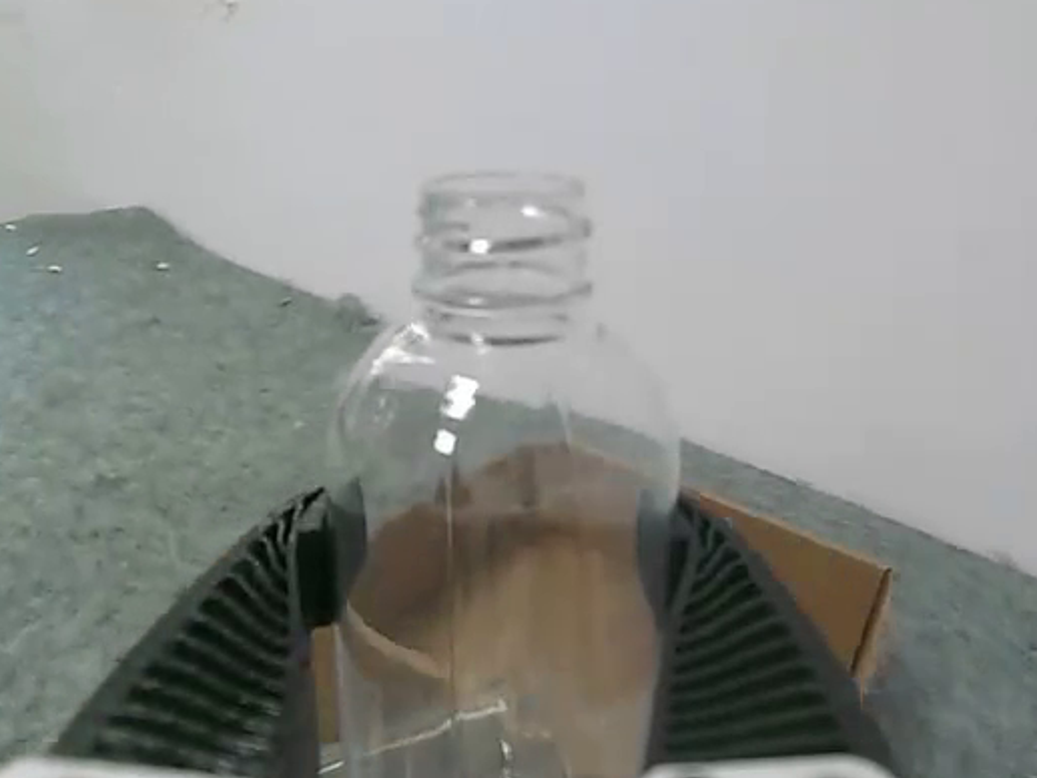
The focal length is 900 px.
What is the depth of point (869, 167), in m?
0.491
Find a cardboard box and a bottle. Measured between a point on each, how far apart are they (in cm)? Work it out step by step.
Cardboard box: pixel (839, 586), depth ≈ 36.8 cm
Bottle: pixel (504, 496), depth ≈ 11.3 cm
Offset across the image ≈ 15.5 cm
Depth offset = 36.8 − 11.3 = 25.5 cm
Total distance = √(offset across the image² + depth offset²) = √(15.5² + 25.5²) = 29.8 cm
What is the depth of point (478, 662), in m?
0.117
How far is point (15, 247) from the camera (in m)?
0.728
